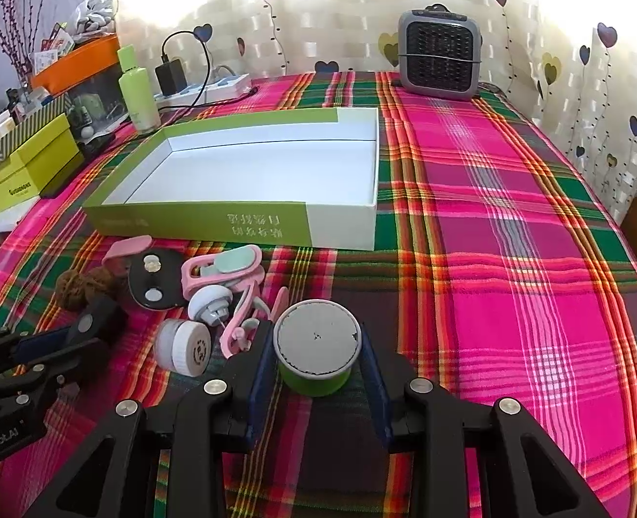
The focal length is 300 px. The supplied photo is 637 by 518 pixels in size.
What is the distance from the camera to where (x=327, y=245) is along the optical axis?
0.18m

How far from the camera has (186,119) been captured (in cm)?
39.8

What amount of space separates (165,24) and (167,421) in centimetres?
74.5

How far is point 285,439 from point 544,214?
0.761ft

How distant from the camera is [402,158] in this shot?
246 millimetres

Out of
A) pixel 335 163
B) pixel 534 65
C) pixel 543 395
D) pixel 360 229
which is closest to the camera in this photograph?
pixel 543 395

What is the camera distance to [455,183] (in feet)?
0.72

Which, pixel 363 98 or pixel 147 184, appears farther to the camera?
pixel 363 98

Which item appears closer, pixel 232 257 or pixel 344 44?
pixel 232 257

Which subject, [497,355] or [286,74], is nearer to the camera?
[497,355]

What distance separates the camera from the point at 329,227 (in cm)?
16.8

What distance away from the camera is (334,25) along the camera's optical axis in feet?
1.45

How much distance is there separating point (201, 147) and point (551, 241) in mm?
347

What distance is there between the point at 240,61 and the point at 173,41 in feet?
0.60

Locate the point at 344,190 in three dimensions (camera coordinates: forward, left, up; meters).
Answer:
(0.220, -0.019, 0.051)

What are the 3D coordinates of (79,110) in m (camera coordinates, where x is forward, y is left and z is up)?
(0.458, 0.548, 0.338)

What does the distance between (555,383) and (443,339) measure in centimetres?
6.9

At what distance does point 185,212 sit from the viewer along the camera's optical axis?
0.588ft

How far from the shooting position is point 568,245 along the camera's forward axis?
0.527ft

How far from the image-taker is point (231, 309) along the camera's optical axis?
0.15 meters

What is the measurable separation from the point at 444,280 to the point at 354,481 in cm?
11.5

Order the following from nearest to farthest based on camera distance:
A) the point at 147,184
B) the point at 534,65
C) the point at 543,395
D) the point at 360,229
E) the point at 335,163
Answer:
the point at 543,395, the point at 360,229, the point at 335,163, the point at 147,184, the point at 534,65

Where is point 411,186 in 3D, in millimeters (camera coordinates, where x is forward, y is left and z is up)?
(218, -72, 56)
